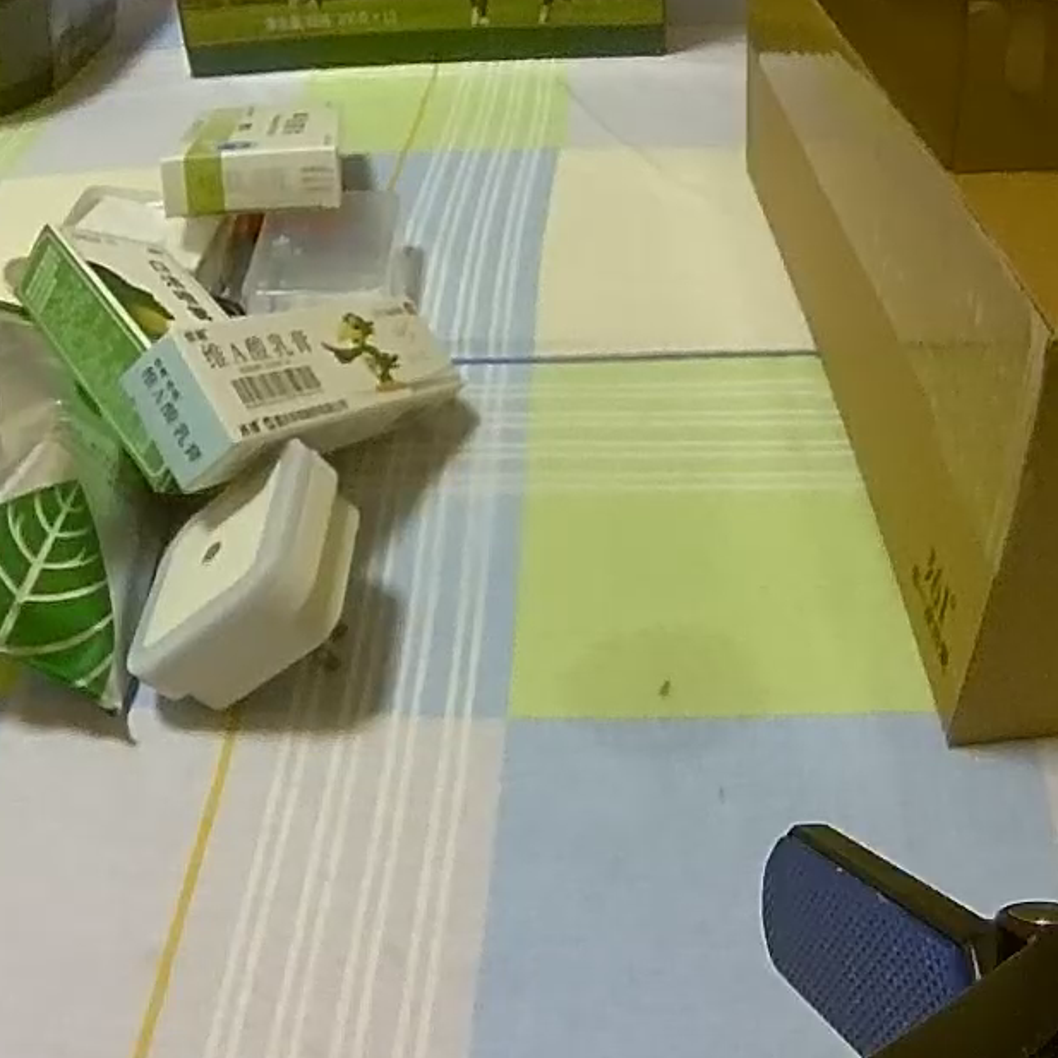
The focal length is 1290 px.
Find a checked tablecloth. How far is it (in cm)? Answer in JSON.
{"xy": [607, 799], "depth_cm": 32.0}
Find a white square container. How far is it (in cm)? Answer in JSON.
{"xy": [242, 589], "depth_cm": 32.3}
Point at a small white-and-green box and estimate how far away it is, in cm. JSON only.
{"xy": [307, 378], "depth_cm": 38.1}
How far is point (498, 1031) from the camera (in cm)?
27.4
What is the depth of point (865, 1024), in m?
0.104
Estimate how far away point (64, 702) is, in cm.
36.9
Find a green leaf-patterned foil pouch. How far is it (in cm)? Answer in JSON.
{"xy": [23, 597], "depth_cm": 35.9}
